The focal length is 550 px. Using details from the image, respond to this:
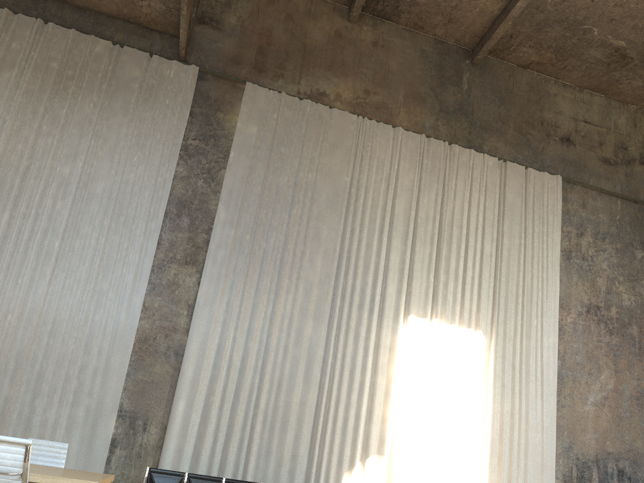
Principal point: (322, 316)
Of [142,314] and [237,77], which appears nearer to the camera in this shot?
[142,314]

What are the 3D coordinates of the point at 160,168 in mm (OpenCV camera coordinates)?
(-3094, -2826, 10600)

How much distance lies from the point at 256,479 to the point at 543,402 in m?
6.21

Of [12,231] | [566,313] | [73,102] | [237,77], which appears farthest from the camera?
[566,313]

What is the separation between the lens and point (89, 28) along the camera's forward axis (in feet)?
36.3

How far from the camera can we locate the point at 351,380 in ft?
34.8

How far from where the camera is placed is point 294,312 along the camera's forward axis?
34.8 ft

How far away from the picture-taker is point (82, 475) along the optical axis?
526cm

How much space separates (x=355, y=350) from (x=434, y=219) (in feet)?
11.5

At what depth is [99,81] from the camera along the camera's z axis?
10.7 meters

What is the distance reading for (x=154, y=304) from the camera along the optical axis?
33.2ft

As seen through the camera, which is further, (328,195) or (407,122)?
(407,122)

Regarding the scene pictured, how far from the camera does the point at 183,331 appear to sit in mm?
10150

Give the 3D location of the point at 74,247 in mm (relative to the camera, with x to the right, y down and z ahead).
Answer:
(-4407, -1224, 9841)

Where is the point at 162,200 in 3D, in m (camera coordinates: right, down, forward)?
(-3.02, -2.18, 10.47)

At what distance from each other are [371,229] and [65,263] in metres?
5.88

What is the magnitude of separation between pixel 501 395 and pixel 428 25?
8763 mm

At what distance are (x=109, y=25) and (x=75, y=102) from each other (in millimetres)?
2016

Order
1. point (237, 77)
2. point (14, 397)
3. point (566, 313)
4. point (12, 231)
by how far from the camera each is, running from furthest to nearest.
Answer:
point (566, 313) > point (237, 77) > point (12, 231) > point (14, 397)

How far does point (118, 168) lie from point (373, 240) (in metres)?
5.15

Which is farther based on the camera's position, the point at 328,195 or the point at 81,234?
the point at 328,195

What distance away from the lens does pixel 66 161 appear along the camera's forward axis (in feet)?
33.3

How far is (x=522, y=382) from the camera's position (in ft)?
38.0
